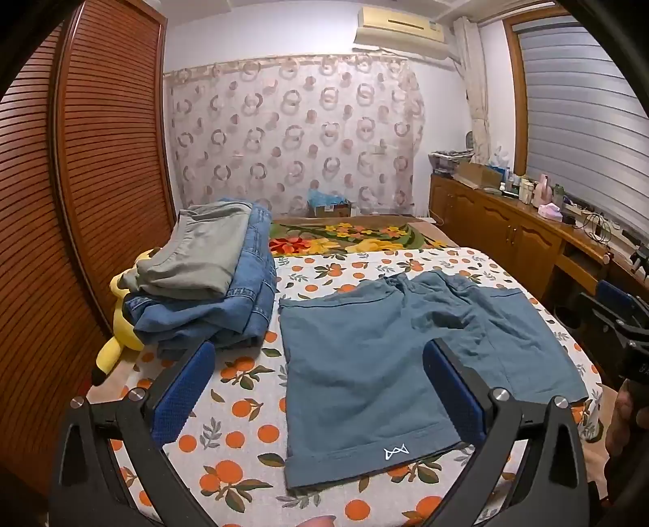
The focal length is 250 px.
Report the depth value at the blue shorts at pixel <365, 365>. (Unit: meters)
The depth is 0.260 m.
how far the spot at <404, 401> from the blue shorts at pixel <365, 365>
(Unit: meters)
Just about 0.061 m.
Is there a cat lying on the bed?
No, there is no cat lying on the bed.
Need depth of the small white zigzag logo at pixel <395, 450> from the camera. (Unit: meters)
0.172 m or so.
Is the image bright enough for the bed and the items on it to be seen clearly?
Yes, the bed and the items on it are well lit and clearly visible.
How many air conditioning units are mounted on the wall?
One
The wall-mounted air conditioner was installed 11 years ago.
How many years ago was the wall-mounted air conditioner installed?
11 years ago
